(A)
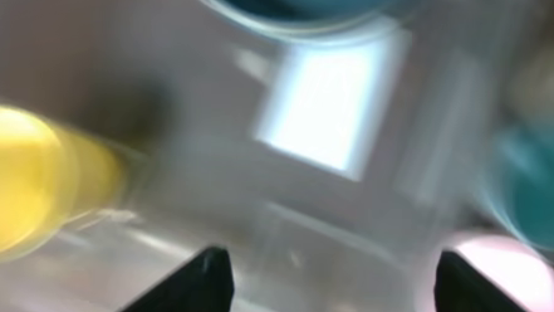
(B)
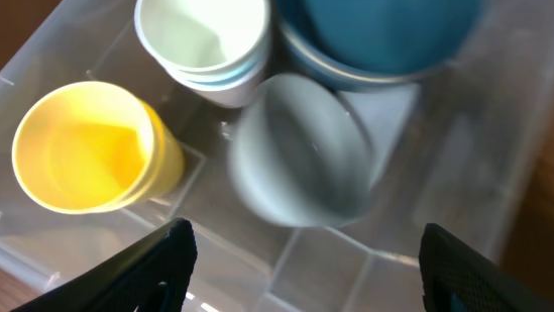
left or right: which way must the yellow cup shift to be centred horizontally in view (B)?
right
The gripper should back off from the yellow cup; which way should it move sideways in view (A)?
right
